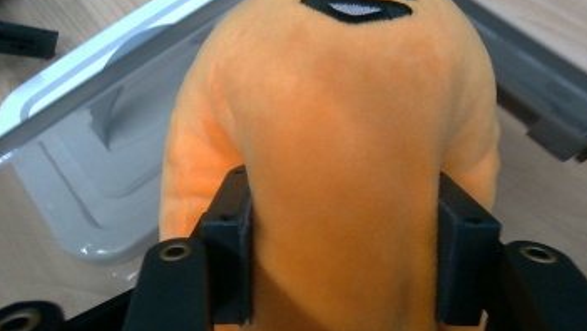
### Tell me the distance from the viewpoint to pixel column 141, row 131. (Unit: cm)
26.8cm.

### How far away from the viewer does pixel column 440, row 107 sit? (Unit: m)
0.084m.

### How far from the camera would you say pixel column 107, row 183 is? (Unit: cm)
25.3cm.

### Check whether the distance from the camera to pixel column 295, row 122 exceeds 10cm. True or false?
False.

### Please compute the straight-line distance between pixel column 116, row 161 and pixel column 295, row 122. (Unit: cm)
22.1cm.

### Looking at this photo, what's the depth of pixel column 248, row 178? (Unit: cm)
8.7cm.

